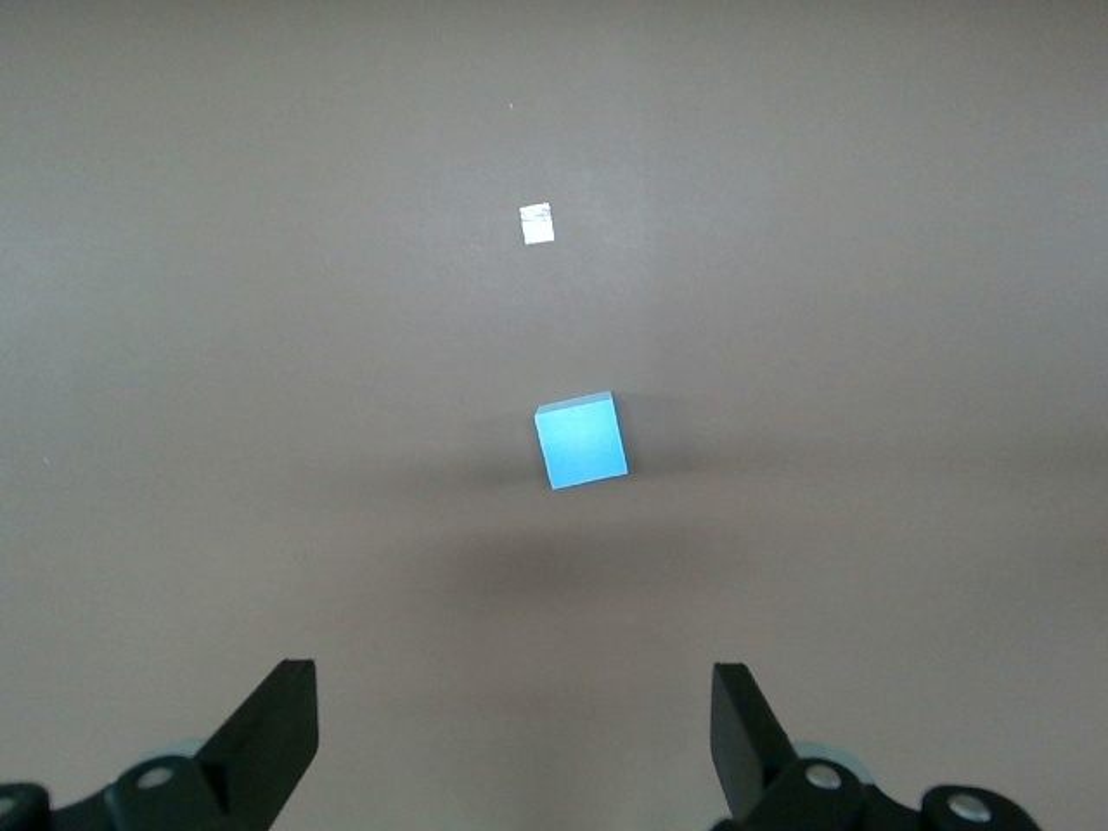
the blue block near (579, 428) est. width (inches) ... 2.5
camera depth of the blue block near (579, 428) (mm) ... 540
